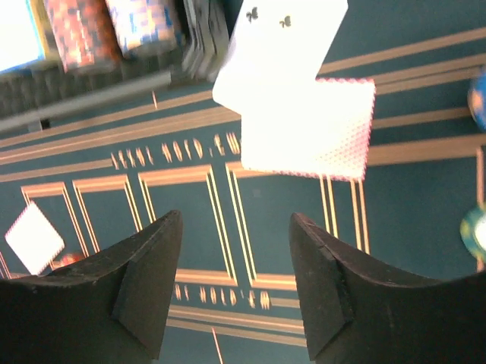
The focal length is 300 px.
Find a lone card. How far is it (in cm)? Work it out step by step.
Location: (32, 236)
Edge pixels: (17, 218), (50, 262)
Size in pixels = sqrt((50 - 17)**2 + (262 - 218)**2) = 55 px
True size ~ 6.9 cm
Depth = focal length * true size / size in pixels = 300 * 6.9 / 55 = 37.6 cm
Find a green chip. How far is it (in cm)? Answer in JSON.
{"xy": [474, 231], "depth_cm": 18.1}
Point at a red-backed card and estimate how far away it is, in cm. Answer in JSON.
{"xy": [307, 129], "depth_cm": 20.4}
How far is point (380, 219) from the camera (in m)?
0.20
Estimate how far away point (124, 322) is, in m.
0.07
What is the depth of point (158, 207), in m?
0.28
